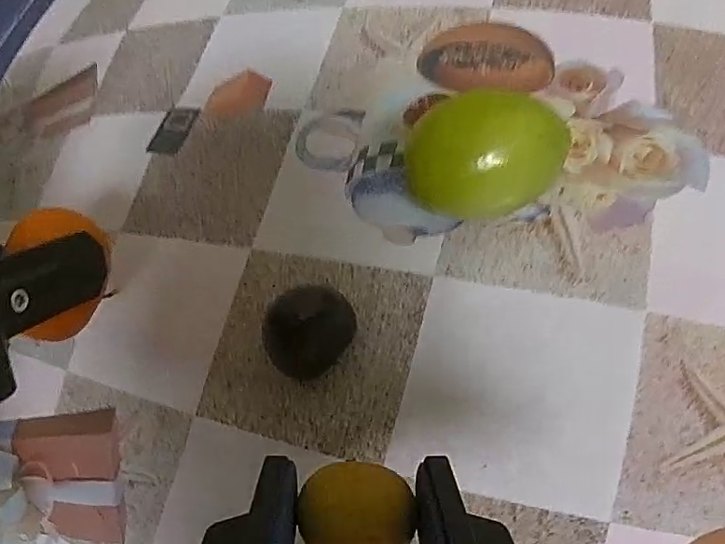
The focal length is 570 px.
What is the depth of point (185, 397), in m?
0.186
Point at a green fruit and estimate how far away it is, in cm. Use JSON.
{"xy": [484, 151], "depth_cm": 14.7}
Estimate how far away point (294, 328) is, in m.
0.157
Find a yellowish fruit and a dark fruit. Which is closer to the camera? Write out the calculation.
Yellowish fruit: at (354, 509), depth: about 10.9 cm
Dark fruit: at (307, 323), depth: about 15.7 cm
Depths: 10.9 < 15.7
Closer to the camera: yellowish fruit
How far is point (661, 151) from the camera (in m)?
0.163
